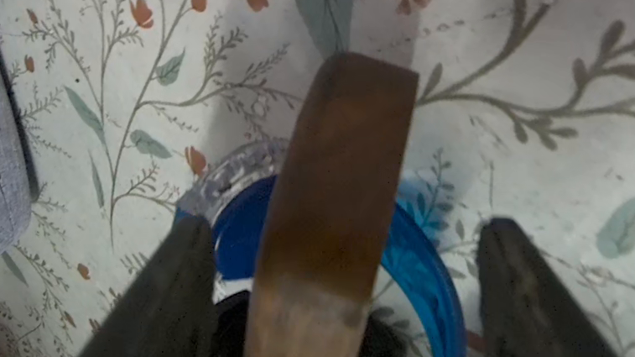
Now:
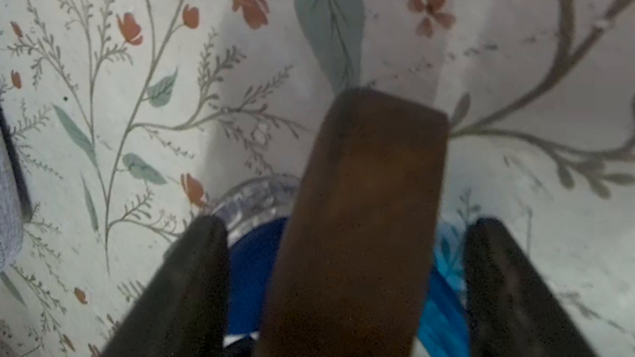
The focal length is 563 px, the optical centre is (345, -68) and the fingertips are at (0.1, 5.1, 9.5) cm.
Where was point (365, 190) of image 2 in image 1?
[349, 123]
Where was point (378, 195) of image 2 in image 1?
[359, 127]
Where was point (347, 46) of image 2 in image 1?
[338, 25]
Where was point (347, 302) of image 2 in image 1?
[333, 207]
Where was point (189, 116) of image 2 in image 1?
[195, 92]
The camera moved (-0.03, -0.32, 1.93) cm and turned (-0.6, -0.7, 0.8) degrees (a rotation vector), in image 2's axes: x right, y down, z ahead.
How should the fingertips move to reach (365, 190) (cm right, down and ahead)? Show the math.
In image 1: (349, 123)
Lens distortion: small
Without the rotation = (349, 123) rotated by (0.6, 0.7, -0.8) degrees = (358, 116)
Shift in y = 116 - 190 = -74 px
Pixels from centre = 116 - (-68) = 184 px
Depth = (focal length · move down - pixels from centre · move ahead) / shift = (563 · (-0.32) - 184 · 1.93) / (-74) = (-180.16 - 355.12) / (-74) = -535.28 / (-74) = 7.2 cm
Right of the camera ≈ 0.3 cm
Down from the camera ≈ 3.1 cm
Offset = (right, down, depth) - fingertips = (0.3, 3.1, 7.2) - (0.1, 5.1, 9.5) = (0.2, -2.0, -2.3) cm
Would the fingertips close on that exact spot? no
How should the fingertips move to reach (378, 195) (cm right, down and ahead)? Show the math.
In image 1: (359, 127)
Lens distortion: small
Without the rotation = (359, 127) rotated by (0.6, 0.7, -0.8) degrees = (368, 120)
Shift in y = 120 - 195 = -75 px
Pixels from centre = 120 - (-68) = 188 px
Depth = (focal length · move down - pixels from centre · move ahead) / shift = (563 · (-0.32) - 188 · 1.93) / (-75) = (-180.16 - 362.84) / (-75) = -543 / (-75) = 7.2 cm
Right of the camera ≈ 0.4 cm
Down from the camera ≈ 3.2 cm
Offset = (right, down, depth) - fingertips = (0.4, 3.2, 7.2) - (0.1, 5.1, 9.5) = (0.3, -1.9, -2.3) cm
Would the fingertips close on that exact spot? no
